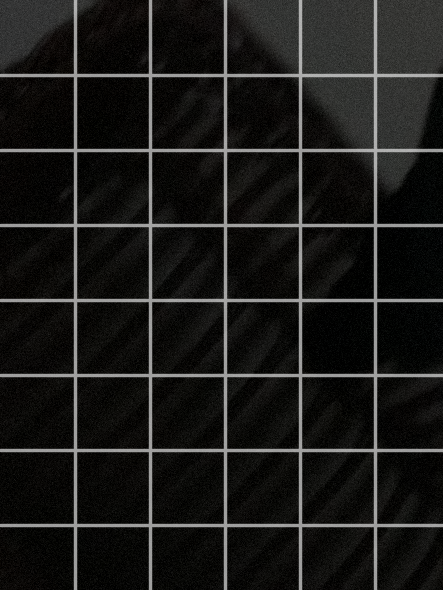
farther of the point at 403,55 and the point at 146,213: the point at 403,55
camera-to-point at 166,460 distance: 0.452m
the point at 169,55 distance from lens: 0.421m
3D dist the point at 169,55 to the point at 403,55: 0.169m
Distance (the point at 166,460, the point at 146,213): 0.103m
